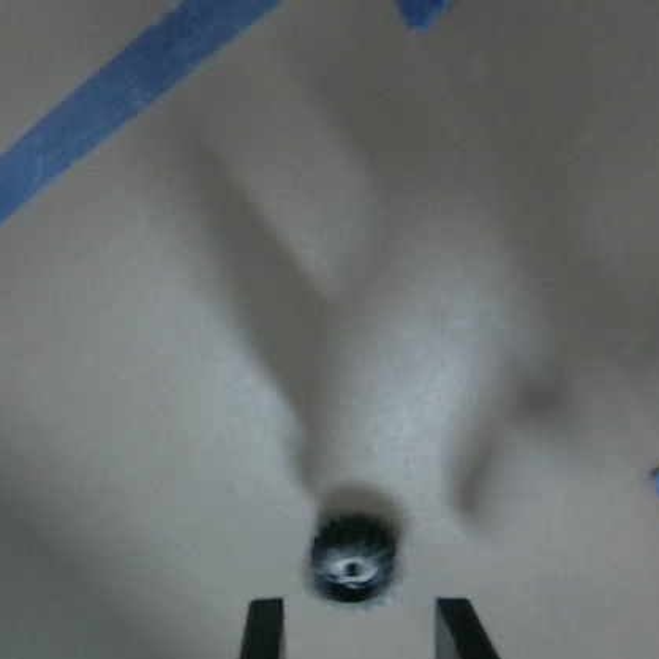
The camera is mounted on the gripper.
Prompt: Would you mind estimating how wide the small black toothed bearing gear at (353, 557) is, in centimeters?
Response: Around 2.1 centimeters

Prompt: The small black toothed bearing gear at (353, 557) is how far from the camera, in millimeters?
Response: Around 184 millimeters

